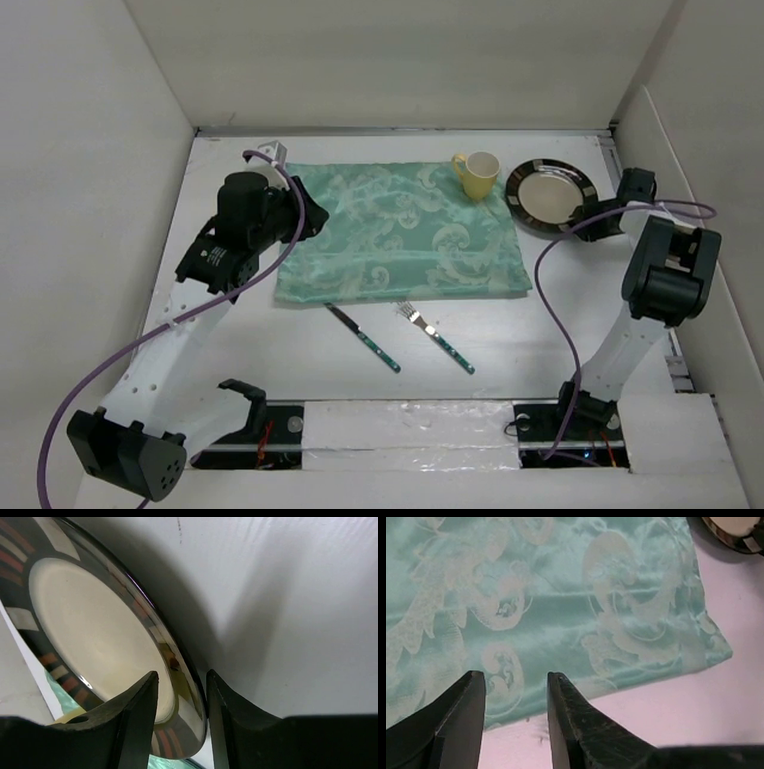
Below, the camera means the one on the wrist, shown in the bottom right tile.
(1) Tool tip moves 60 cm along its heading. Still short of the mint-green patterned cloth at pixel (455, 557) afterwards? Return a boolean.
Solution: false
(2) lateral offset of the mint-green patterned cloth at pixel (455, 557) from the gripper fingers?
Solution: 6.8 cm to the left
